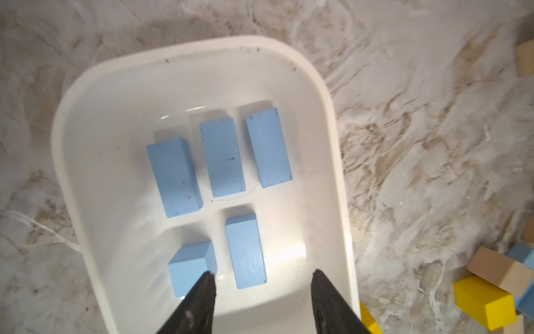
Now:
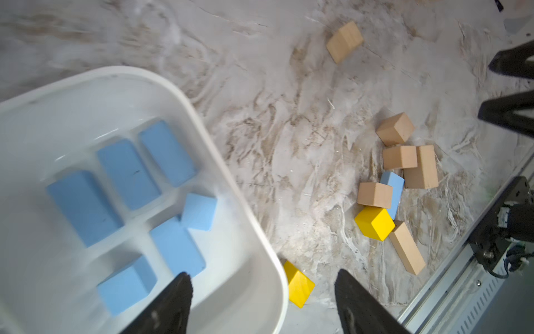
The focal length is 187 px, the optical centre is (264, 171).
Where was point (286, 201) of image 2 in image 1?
[381, 236]
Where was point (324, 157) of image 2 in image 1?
[448, 200]
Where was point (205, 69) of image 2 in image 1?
[343, 47]
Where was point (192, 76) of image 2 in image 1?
[325, 53]
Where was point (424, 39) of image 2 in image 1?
out of view
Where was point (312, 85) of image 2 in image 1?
[472, 101]
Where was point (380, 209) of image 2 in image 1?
[505, 293]
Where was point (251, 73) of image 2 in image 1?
[396, 65]
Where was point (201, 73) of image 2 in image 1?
[336, 52]
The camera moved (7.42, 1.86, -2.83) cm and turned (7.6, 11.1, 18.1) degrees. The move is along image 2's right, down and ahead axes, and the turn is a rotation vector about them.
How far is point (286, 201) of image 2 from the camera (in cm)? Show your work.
Match in image 1: (381, 236)
Lens distortion: small
Without the rotation = (381, 236) rotated by (-7.6, -11.1, -18.1) degrees = (356, 224)
Shift in x = 356 - 286 = 70 px
Pixels from centre = 356 - 264 = 92 px
Depth = (focal length * move right - pixels from centre * move ahead) / shift = (187 * 7.42 - 92 * (-2.83)) / 70 = (1387.54 - (-260.36)) / 70 = 1647.9 / 70 = 23.5 cm
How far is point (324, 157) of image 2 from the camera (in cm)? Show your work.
Match in image 1: (448, 200)
Lens distortion: small
Without the rotation = (448, 200) rotated by (-7.6, -11.1, -18.1) degrees = (392, 173)
Shift in x = 392 - 324 = 68 px
Pixels from centre = 392 - 264 = 128 px
Depth = (focal length * move right - pixels from centre * move ahead) / shift = (187 * 7.42 - 128 * (-2.83)) / 68 = (1387.54 - (-362.24)) / 68 = 1749.78 / 68 = 25.7 cm
